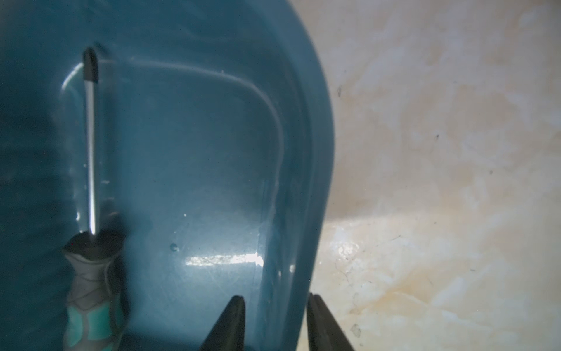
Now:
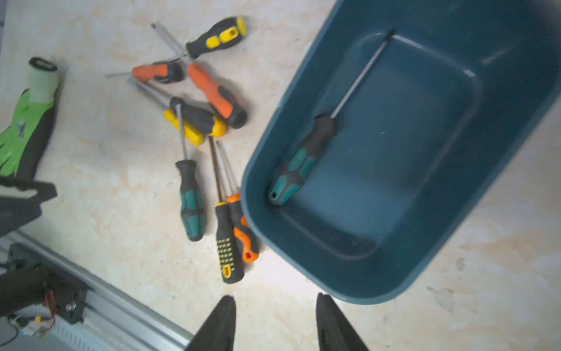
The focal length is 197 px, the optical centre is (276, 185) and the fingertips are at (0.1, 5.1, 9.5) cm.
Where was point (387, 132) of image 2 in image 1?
[198, 211]
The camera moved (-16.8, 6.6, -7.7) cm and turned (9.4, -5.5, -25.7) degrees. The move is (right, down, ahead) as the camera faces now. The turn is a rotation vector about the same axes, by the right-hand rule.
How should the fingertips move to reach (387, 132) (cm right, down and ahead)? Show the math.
Match in image 1: (198, 211)
Lens distortion: small
Corrected for the turn = (198, 211) rotated by (-9.4, 5.5, 25.7) degrees = (207, 210)
Parallax in x = 207 - 387 = -180 px
Pixels from centre = 207 - 276 = -69 px
Depth = (focal length × move right - pixels from centre × move ahead) / parallax = (197 × (-16.8) - (-69) × (-7.7)) / (-180) = (-3309.6 - 531.3) / (-180) = -3840.9 / (-180) = 21.3 cm
Right of the camera ≈ 12.1 cm
Down from the camera ≈ -5.3 cm
From the fingertips = (right, down, depth) - fingertips = (12.1, -5.3, 21.3) - (0.1, 5.1, 9.5) = (12.0, -10.4, 11.8) cm
Between the fingers? no
